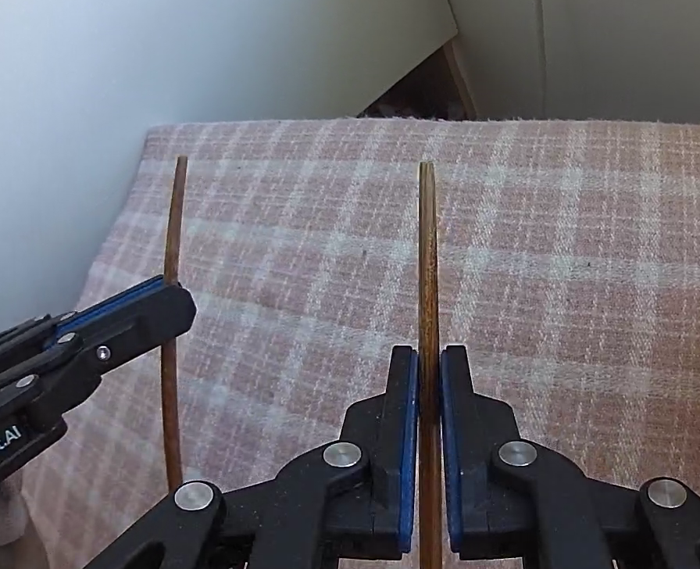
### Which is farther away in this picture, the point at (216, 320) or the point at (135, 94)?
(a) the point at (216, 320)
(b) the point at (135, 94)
b

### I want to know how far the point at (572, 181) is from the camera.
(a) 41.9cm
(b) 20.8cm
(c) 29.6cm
b

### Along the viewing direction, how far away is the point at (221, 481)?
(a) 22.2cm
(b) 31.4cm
a

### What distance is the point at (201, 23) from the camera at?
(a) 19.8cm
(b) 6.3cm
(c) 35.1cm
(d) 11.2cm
c

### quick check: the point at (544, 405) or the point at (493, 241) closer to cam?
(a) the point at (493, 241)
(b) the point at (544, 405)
b

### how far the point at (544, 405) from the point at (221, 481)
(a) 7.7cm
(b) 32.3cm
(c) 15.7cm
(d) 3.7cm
c

